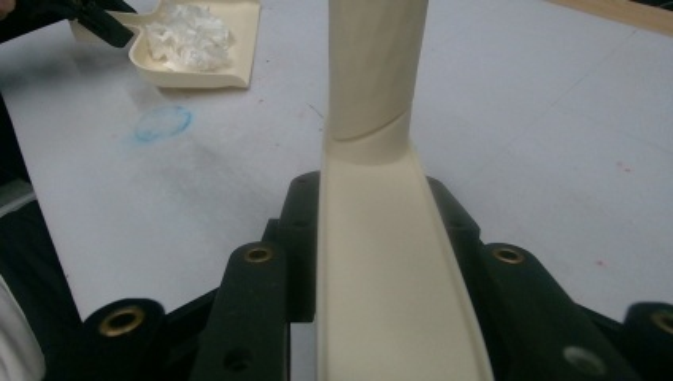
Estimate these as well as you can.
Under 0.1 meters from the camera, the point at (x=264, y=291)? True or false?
True
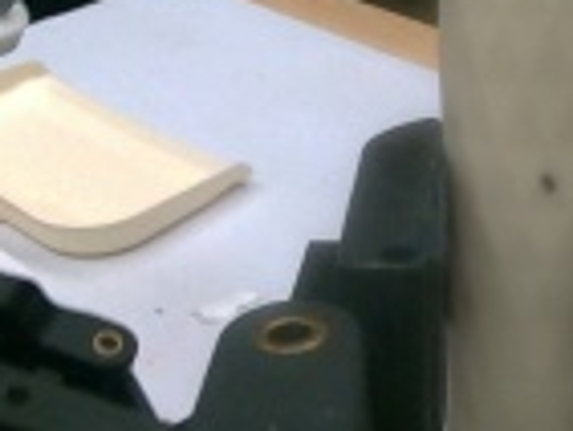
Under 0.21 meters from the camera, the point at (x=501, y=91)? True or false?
True
